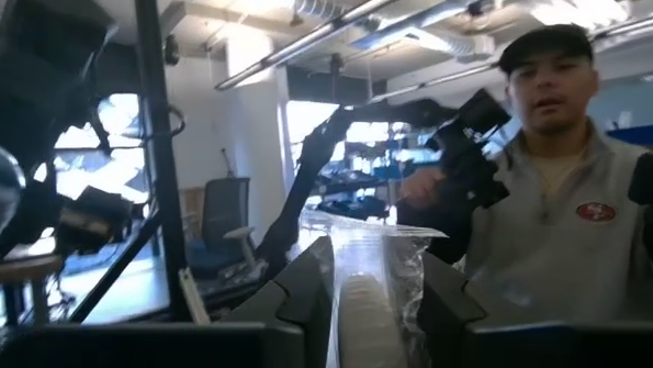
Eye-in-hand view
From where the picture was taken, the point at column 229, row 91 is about 4.49 metres away.
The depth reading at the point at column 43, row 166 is 0.24 metres.
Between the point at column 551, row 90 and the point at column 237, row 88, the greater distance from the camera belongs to the point at column 237, row 88.
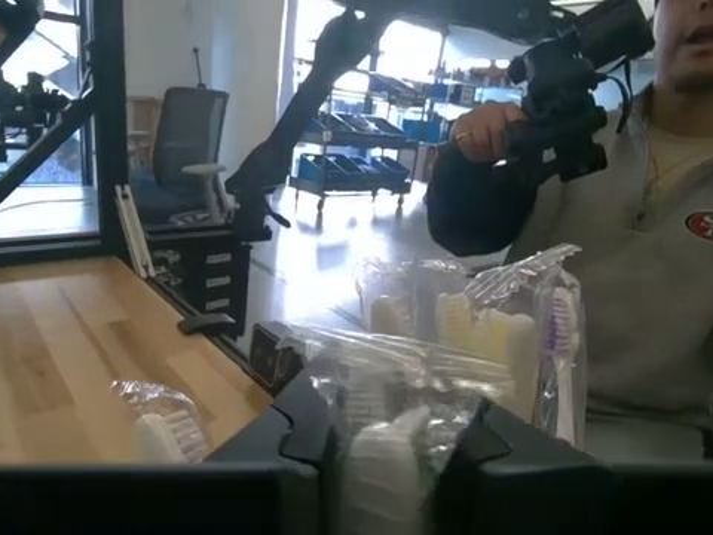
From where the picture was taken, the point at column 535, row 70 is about 0.56 metres away.
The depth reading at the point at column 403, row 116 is 5.14 metres.
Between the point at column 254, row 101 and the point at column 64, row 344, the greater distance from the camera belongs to the point at column 254, row 101.
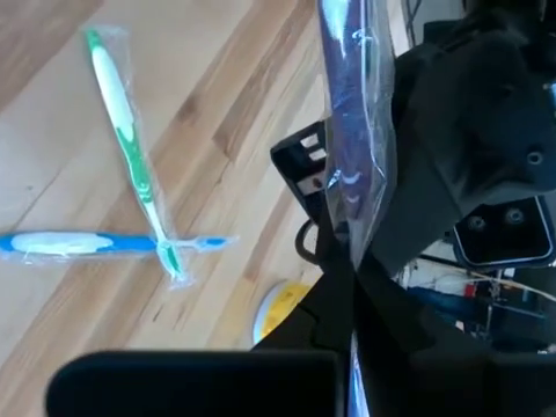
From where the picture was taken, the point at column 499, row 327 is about 2.92 metres away.
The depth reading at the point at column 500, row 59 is 0.11 metres.
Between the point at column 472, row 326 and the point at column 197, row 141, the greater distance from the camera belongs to the point at column 472, row 326.
